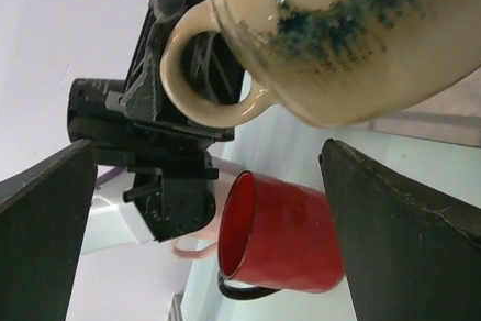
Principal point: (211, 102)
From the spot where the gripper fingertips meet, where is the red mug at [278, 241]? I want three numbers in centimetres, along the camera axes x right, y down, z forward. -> (5.1, 8.6, 16.6)
